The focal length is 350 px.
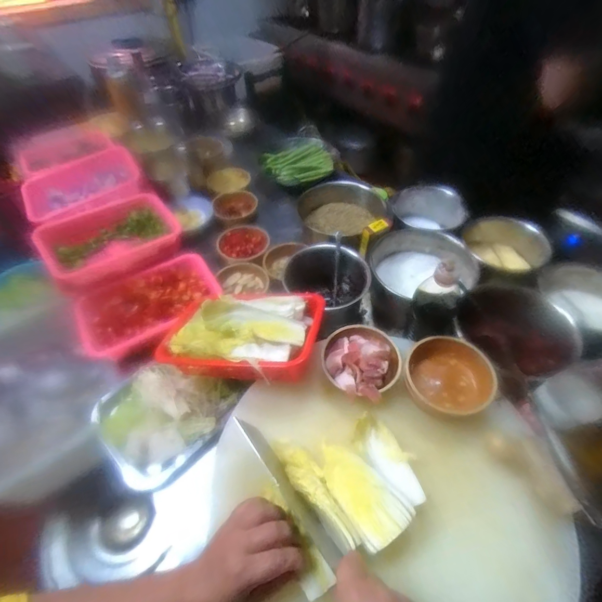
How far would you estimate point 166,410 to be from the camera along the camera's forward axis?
0.556 metres

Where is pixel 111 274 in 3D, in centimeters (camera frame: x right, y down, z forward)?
(-36.9, -5.1, 68.5)

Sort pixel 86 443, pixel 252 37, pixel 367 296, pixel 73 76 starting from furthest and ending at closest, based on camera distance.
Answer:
1. pixel 252 37
2. pixel 73 76
3. pixel 86 443
4. pixel 367 296

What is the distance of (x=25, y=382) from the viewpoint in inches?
40.45

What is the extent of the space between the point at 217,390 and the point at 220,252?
33.8 cm

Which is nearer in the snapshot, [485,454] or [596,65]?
[485,454]

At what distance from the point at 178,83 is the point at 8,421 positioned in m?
1.166

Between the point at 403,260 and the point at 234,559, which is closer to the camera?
the point at 234,559

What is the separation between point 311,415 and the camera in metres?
0.496

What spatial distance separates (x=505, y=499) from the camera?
0.412 metres

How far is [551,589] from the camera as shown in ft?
1.171

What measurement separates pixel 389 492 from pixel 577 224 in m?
1.330

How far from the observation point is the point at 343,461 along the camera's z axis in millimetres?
432

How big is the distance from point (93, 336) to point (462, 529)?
0.646 metres

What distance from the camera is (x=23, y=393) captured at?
1014 millimetres

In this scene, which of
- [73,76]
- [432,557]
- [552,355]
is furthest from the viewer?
[73,76]

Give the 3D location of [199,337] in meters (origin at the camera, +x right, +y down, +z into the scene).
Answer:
(-0.153, 0.056, 0.534)

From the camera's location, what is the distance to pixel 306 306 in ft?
1.897

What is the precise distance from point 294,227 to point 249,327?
43.6cm

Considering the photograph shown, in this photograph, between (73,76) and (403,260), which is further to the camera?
(73,76)

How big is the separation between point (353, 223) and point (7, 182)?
1887mm

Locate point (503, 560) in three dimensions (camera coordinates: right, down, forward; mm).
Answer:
(218, 280, 379)

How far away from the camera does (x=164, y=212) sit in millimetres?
768
